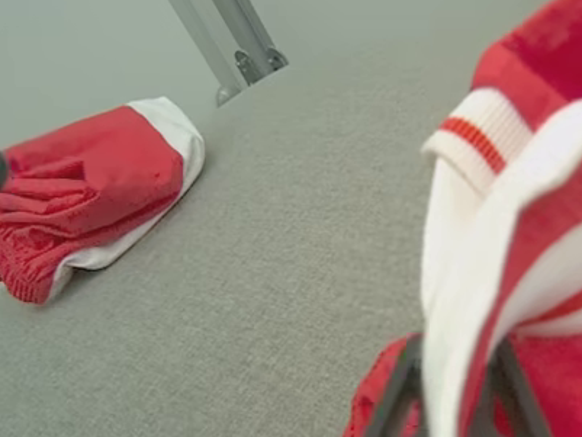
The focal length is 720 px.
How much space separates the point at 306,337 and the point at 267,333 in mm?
23

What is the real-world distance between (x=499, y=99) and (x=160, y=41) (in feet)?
3.024

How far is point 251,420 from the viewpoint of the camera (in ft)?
0.874

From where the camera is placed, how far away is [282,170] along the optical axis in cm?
42.6

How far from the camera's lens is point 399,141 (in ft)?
1.242

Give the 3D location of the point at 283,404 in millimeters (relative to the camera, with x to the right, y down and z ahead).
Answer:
(-3, 68, 263)

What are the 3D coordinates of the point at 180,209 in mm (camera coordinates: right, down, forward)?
(-64, -4, 456)

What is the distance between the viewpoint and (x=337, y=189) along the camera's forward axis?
371 mm

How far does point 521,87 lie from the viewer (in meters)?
0.124

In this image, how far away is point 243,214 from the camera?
0.403 m

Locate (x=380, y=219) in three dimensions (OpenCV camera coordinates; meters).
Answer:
(0.041, 0.001, 0.325)

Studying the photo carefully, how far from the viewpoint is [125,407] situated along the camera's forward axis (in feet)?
1.051

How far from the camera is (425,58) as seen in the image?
1.522 feet

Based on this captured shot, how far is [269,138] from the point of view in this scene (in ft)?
1.573

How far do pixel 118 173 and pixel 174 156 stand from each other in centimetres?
4.4
